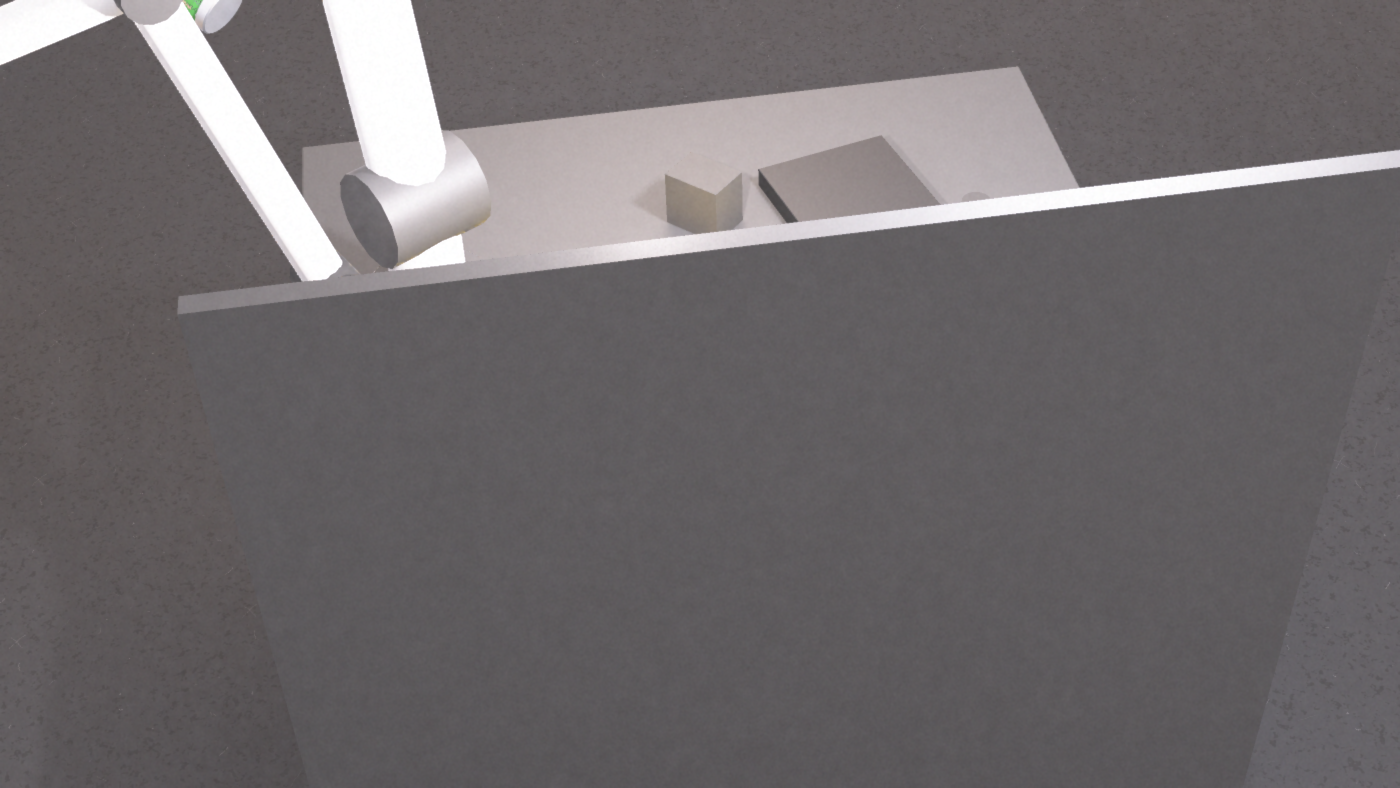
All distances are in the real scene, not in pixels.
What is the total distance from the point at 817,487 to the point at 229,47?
2.438 metres

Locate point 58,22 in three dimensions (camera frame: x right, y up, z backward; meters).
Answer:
(-0.532, 0.308, -1.595)

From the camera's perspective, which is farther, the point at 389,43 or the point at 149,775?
the point at 149,775

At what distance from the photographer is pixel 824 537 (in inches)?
63.54

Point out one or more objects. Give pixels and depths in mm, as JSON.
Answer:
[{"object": "box", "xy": [703, 195], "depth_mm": 2133}]

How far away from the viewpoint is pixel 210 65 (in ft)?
5.482

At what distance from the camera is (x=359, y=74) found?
6.140 ft

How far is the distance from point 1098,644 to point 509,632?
0.547 meters

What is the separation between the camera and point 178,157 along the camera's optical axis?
3.414m

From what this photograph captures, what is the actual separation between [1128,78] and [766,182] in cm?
151.5

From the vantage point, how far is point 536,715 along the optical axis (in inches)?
67.46

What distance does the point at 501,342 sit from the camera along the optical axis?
55.68 inches

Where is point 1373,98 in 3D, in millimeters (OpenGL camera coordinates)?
(1205, 529, -3444)

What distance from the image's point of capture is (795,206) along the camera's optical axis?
2.172 meters

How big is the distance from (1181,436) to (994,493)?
161mm

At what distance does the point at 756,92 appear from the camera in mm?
3512

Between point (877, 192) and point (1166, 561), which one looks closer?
point (1166, 561)

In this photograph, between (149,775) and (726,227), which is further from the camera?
(149,775)
